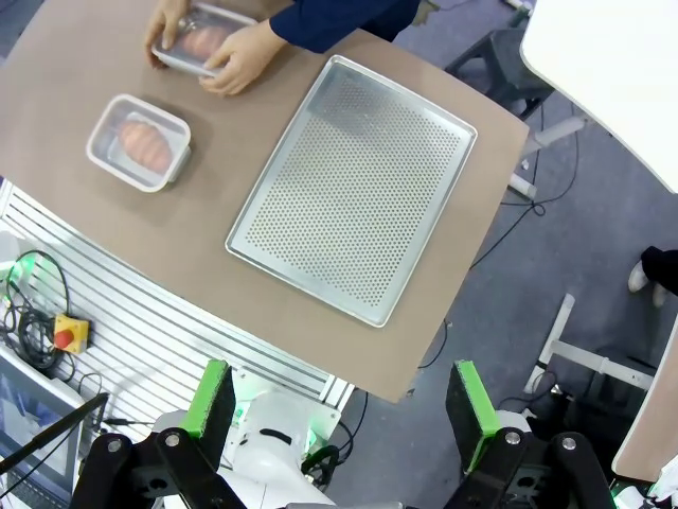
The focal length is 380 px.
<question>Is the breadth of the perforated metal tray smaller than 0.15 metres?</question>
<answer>no</answer>
